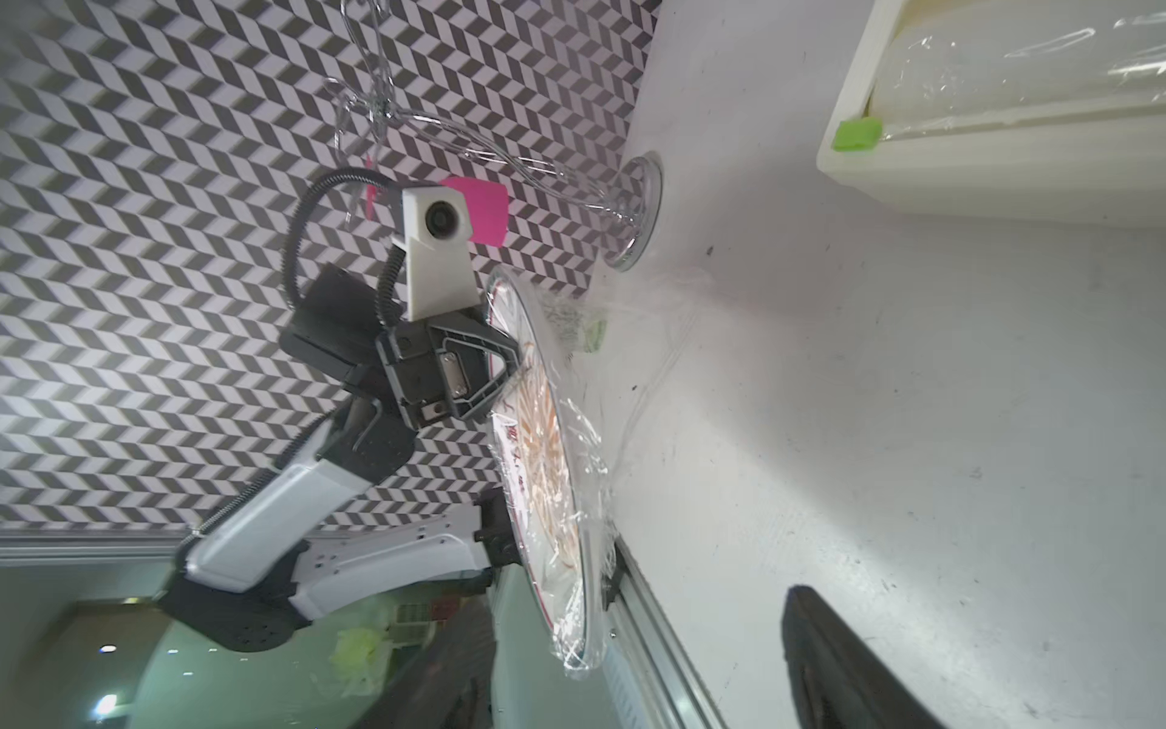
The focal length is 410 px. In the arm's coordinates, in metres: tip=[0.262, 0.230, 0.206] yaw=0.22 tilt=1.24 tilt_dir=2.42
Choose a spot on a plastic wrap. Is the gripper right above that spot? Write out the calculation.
Plastic wrap: at (993, 62)
Where the gripper would land: (983, 589)
Gap right in the image ≈ 0.081 m
Gap up in the image ≈ 0.159 m
Image right, in the arm's axes = (cos(yaw), sin(yaw)) = (cos(0.22), sin(0.22)) = (0.976, 0.218)
Image up, in the arm's axes = (-sin(yaw), cos(yaw)) = (-0.218, 0.976)
Move = gap right × image right + gap up × image up = 0.081 × (0.976, 0.218) + 0.159 × (-0.218, 0.976) = (0.044, 0.173) m
New position = tip + move = (0.262, 0.230) + (0.044, 0.173) = (0.306, 0.403) m
Distance to move = √(0.044² + 0.173²) = 0.179 m
Lined up (within 0.02 m)? 0.179 ≥ 0.02, so no
